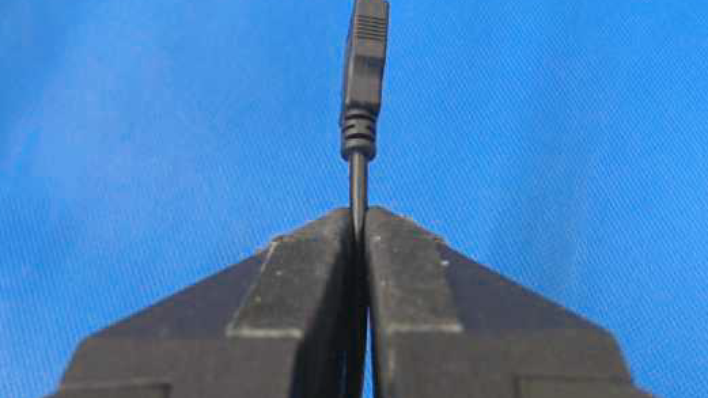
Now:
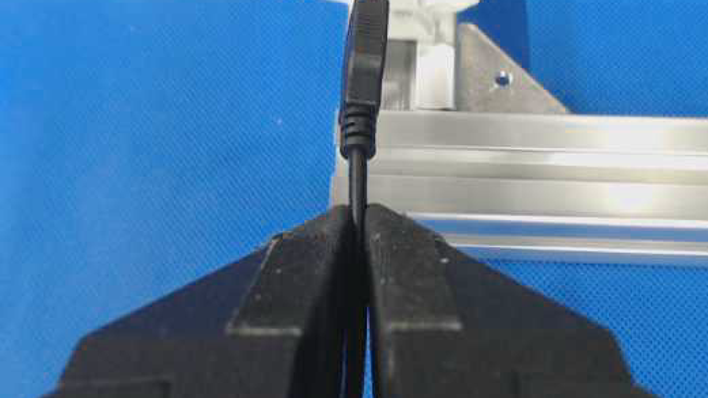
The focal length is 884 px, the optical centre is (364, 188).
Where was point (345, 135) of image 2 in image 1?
moved
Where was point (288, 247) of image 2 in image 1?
on the gripper
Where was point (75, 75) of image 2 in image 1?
out of view
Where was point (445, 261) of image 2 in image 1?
on the gripper
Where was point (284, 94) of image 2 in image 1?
out of view
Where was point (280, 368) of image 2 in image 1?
on the gripper
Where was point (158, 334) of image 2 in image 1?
on the gripper
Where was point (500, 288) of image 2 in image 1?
on the gripper
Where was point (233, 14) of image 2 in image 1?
out of view
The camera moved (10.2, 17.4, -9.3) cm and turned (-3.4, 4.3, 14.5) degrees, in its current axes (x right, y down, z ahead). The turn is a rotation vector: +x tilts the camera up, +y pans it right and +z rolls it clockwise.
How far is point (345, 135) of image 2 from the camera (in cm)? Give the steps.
Match in image 1: it moved, so can't triangulate
Depth by eye ~ 16.3 cm
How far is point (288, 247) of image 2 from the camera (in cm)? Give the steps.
Match in image 1: it moves with the camera, so can't triangulate
Depth by eye ~ 12.2 cm
